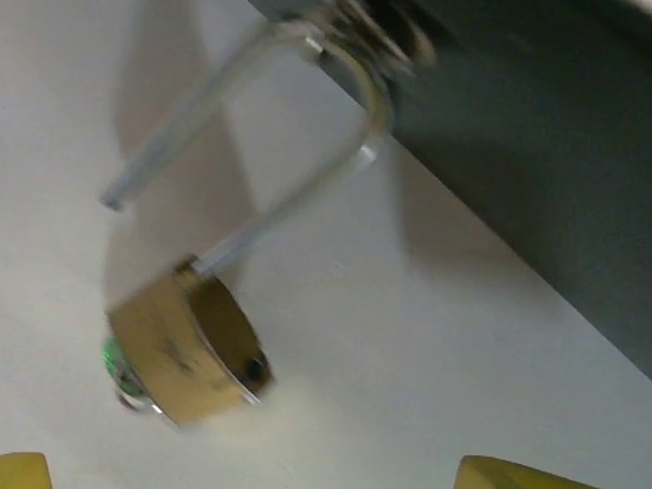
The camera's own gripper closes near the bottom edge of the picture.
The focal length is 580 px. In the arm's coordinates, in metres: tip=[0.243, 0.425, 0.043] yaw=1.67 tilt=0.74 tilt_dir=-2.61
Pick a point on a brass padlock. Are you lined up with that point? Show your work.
Brass padlock: at (190, 359)
Going straight down, the gripper lands at: (302, 463)
Error right in the image ≈ -0.016 m
Error up in the image ≈ 0.021 m
Image right, in the arm's axes = (cos(yaw), sin(yaw)) = (cos(1.67), sin(1.67)) = (-0.099, 0.995)
Image up, in the arm's axes = (-sin(yaw), cos(yaw)) = (-0.995, -0.099)
Move = error right × image right + error up × image up = -0.016 × (-0.099, 0.995) + 0.021 × (-0.995, -0.099) = (-0.019, -0.018) m
Goal = tip + move = (0.243, 0.425) + (-0.019, -0.018) = (0.224, 0.407) m
Distance to move = √((-0.019)² + (-0.018)²) = 0.026 m
Lined up (within 0.02 m)? 0.026 ≥ 0.02, so no
